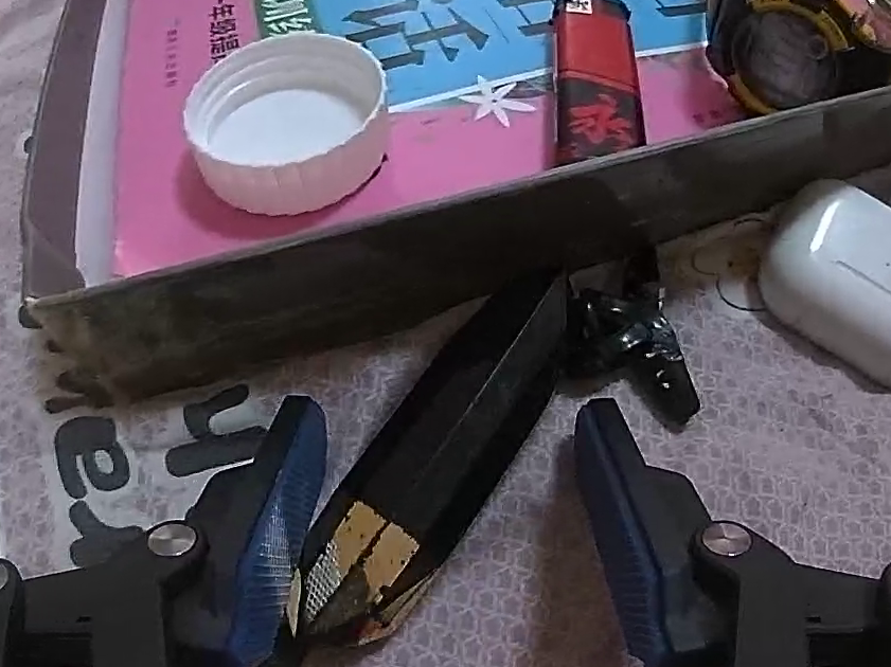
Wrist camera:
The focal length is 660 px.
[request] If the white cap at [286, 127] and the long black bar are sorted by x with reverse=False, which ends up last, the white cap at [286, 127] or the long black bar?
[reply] the long black bar
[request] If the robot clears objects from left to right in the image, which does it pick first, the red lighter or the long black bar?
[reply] the long black bar
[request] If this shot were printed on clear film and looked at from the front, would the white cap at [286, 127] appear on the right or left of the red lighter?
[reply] left
